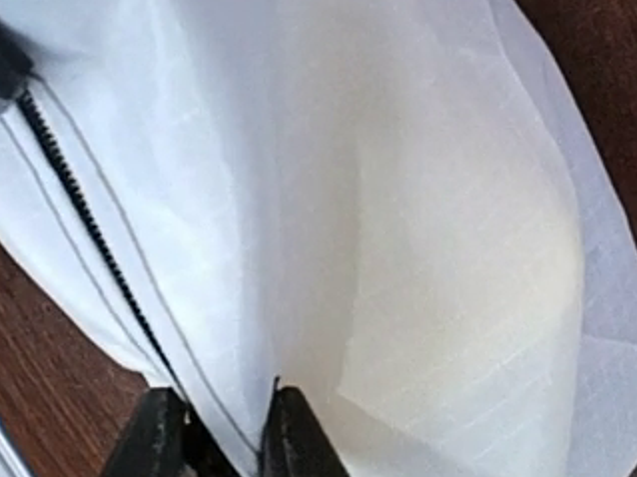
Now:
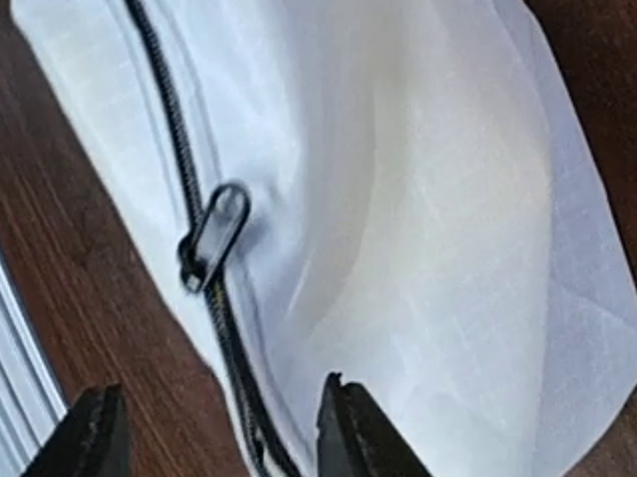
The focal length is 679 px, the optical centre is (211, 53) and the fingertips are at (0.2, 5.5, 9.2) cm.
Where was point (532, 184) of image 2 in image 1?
[557, 246]
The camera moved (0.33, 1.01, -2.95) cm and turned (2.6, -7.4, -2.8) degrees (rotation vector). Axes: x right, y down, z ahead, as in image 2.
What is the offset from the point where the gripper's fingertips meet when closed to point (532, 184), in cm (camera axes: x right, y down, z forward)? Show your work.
In image 1: (557, 246)
Lens distortion: significant, but it mostly cancels in the depth
With the camera's turn undone = (557, 246) rotated by (-2.6, 7.4, 2.8) degrees = (671, 317)
Disparity in x = 671 - 532 = 139 px
Pixels from centre = 671 - 211 = 460 px
Depth = (focal length * move right - pixels from centre * move ahead) / disparity = (679 * 0.33 - 460 * (-2.95)) / 139 = (224.07 - (-1357)) / 139 = 1581.07 / 139 = 11.4 cm
Right of the camera ≈ 5.9 cm
Down from the camera ≈ 2.4 cm
From the fingertips = (right, down, depth) - fingertips = (5.9, 2.4, 11.4) - (0.2, 5.5, 9.2) = (5.7, -3.1, 2.2) cm
Between the fingers? no
